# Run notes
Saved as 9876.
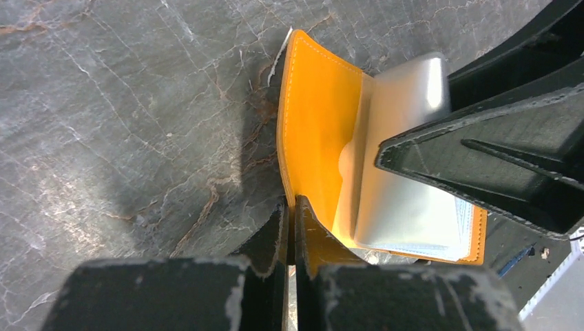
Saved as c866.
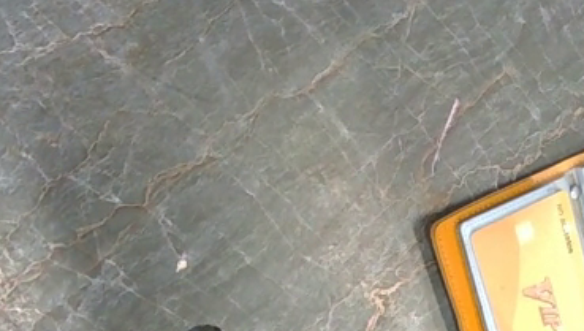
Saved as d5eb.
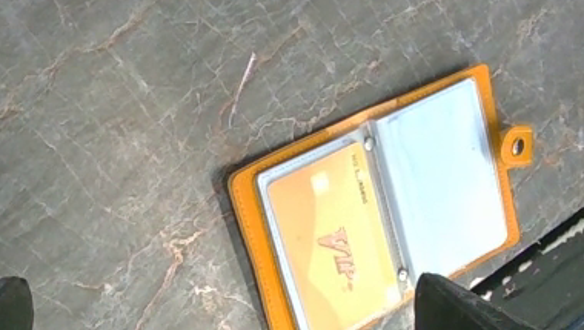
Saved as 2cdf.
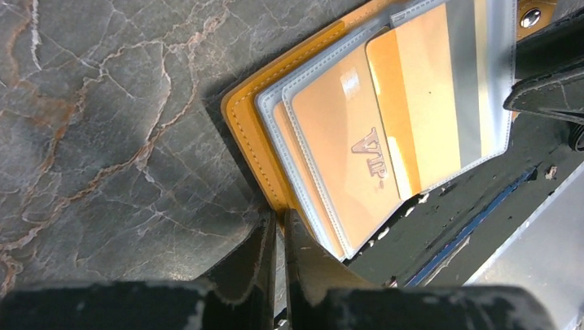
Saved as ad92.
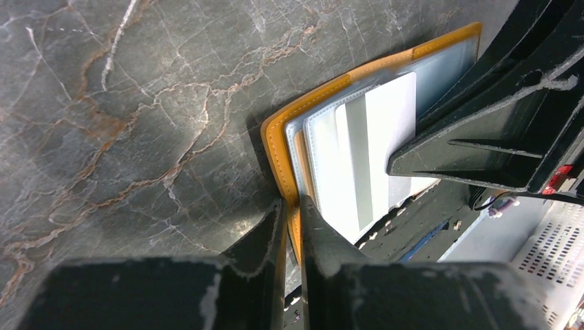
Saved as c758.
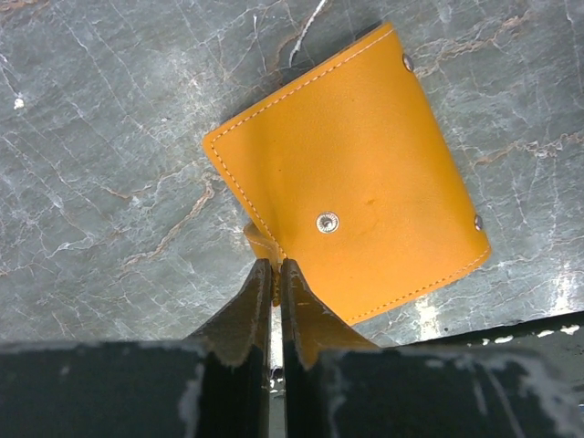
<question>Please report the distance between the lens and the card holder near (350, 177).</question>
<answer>Around 14.8 centimetres.</answer>
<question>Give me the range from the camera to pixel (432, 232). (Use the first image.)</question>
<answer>I'd estimate 14.6 centimetres.</answer>
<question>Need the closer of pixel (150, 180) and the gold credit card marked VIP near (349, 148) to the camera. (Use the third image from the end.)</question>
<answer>I'd say pixel (150, 180).</answer>
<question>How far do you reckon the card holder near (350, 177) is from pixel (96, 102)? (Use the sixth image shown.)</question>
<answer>Somewhere around 10.4 centimetres.</answer>
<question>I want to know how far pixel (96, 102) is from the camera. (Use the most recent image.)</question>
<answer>Approximately 15.4 centimetres.</answer>
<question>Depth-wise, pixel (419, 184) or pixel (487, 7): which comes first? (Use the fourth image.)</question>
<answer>That's pixel (487, 7).</answer>
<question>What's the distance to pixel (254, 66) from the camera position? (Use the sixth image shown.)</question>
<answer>The depth is 15.0 centimetres.</answer>
